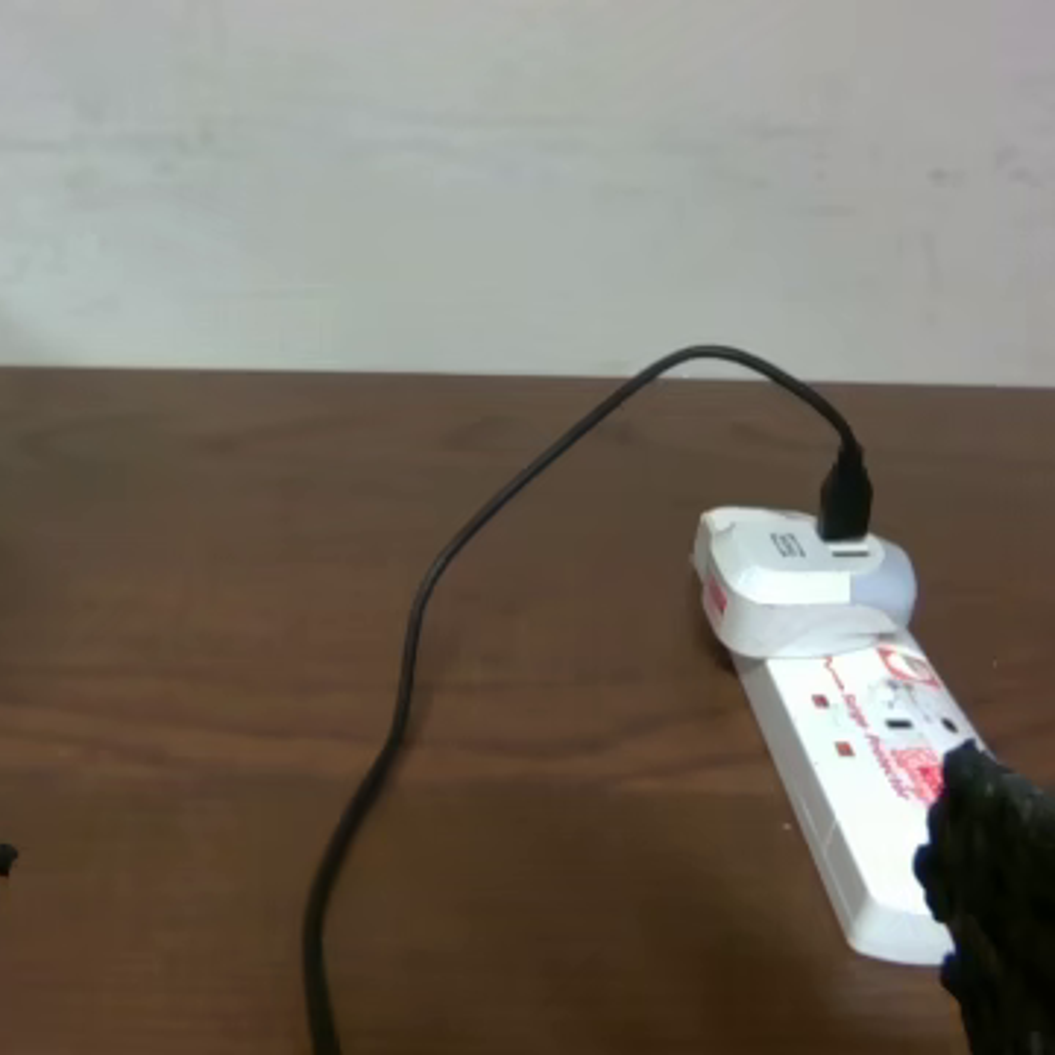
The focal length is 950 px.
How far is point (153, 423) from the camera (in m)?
0.56
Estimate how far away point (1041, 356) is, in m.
0.59
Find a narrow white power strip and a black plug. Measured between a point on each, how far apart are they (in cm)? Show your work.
Narrow white power strip: at (860, 716), depth ≈ 31.2 cm
Black plug: at (848, 493), depth ≈ 33.2 cm
Offset across the image ≈ 7.4 cm
Depth offset = 33.2 - 31.2 = 2.0 cm
Straight-line distance = sqrt(offset across the image^2 + depth offset^2) = sqrt(7.4^2 + 2.0^2) = 7.7 cm
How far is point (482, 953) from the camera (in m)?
0.27
